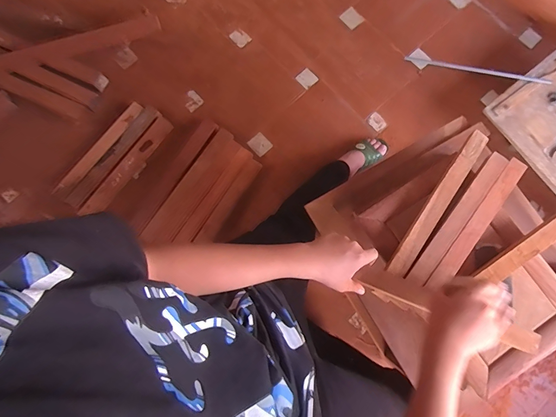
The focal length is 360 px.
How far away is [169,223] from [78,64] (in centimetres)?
67.6

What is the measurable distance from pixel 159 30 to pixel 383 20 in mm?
865

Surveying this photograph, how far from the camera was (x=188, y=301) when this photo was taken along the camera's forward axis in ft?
1.221

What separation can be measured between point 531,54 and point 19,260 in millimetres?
1625

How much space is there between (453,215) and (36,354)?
596 mm

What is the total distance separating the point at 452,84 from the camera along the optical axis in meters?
1.265

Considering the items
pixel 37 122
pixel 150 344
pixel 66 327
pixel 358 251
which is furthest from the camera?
pixel 37 122

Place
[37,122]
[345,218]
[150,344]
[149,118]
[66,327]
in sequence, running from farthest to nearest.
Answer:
[37,122]
[149,118]
[345,218]
[150,344]
[66,327]

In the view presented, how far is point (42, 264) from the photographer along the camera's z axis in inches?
10.52

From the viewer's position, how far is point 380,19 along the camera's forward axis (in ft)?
4.517

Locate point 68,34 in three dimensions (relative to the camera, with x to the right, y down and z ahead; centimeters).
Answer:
(-75.0, -62.7, 135.4)

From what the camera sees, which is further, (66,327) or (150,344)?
(150,344)

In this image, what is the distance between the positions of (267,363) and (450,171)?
46.7 centimetres

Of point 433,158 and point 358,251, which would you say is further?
point 433,158

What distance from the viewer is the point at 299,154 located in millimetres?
1284

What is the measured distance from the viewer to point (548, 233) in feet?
1.921

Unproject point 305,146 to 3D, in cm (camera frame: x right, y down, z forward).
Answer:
(10.2, -22.1, 128.0)

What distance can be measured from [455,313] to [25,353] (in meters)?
0.472

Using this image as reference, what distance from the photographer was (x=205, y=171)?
1243 mm

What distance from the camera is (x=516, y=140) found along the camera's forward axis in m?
1.074

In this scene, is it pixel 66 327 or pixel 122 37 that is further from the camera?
pixel 122 37

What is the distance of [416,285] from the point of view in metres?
0.585

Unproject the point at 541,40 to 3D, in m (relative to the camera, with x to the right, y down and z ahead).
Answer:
(0.999, -0.636, 1.270)
